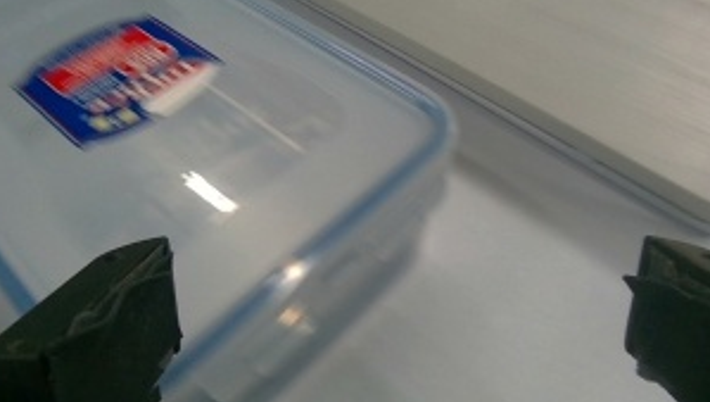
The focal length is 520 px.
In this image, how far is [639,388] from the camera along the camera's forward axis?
17.0 centimetres

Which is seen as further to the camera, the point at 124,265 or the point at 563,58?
the point at 563,58

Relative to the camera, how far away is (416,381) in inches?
6.80

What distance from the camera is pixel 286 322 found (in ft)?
0.613

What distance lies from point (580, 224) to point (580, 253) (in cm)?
1.4

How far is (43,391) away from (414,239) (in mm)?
162

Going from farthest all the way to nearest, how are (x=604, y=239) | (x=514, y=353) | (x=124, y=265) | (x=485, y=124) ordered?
(x=485, y=124), (x=604, y=239), (x=514, y=353), (x=124, y=265)

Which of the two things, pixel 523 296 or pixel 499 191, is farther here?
pixel 499 191

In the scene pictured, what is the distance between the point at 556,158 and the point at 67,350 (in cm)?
21.7

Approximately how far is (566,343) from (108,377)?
0.520ft

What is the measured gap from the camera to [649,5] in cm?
28.3

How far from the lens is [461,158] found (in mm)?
234

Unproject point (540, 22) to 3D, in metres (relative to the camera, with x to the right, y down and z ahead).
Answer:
(0.096, -0.093, 0.273)

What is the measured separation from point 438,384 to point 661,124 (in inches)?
6.05

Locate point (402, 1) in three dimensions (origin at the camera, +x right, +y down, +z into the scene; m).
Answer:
(0.026, -0.107, 0.284)

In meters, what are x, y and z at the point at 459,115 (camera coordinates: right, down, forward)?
(0.050, -0.041, 0.251)

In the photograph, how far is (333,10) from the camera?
0.292 metres

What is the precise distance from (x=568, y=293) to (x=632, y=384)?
0.037m

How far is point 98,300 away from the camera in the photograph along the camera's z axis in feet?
0.230

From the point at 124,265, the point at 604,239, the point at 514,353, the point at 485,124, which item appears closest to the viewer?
the point at 124,265

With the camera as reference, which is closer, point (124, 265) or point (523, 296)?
point (124, 265)

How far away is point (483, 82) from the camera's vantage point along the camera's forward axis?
0.802 feet

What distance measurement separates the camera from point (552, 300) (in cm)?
19.1
